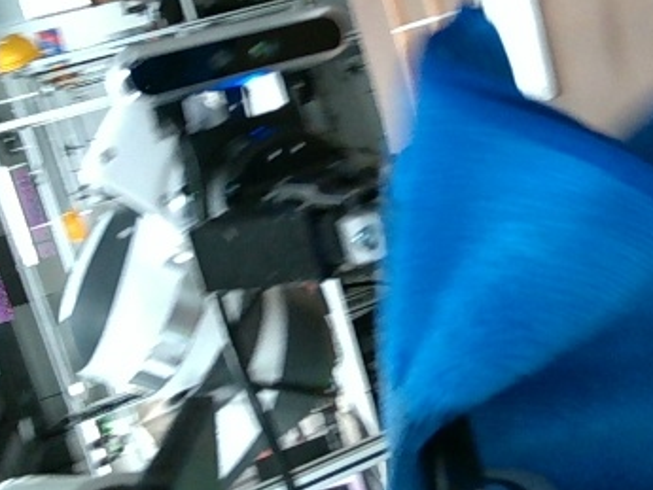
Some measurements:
Q: What's the z-distance of the towel at 593,279 from the camera? Measure in centimeters.
A: about 13.9 cm
Q: Would you say the towel at 593,279 is left or right of the gripper?
A: right
